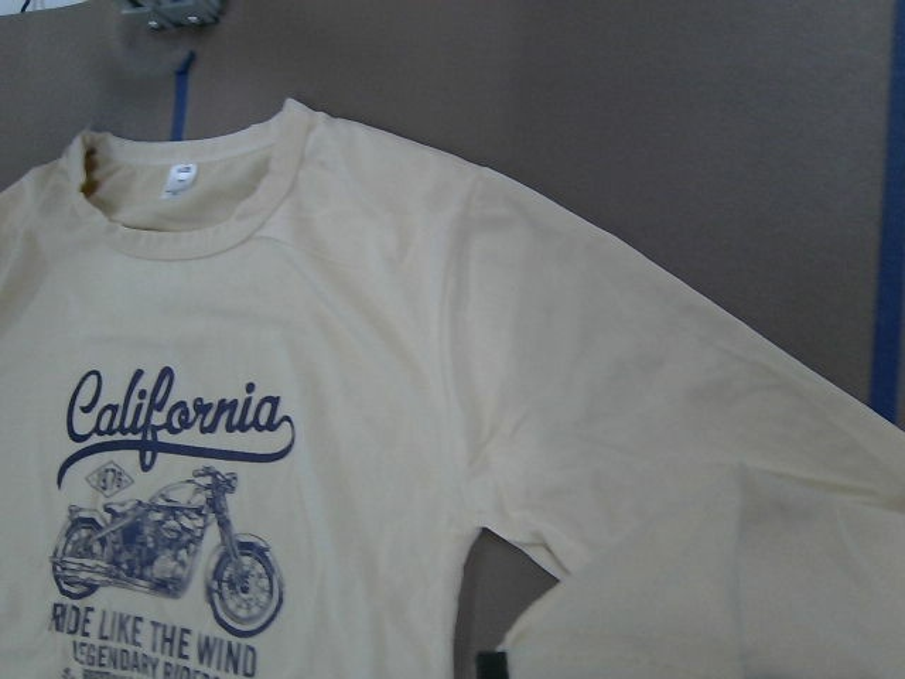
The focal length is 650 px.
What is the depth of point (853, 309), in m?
0.281
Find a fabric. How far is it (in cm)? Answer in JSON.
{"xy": [308, 350], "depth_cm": 37.7}
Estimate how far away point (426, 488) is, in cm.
33.3
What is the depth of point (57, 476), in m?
0.427
